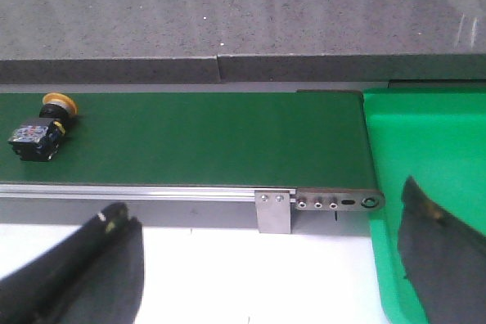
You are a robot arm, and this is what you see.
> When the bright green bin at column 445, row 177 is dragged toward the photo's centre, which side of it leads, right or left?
Left.
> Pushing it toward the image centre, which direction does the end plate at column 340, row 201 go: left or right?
Left.
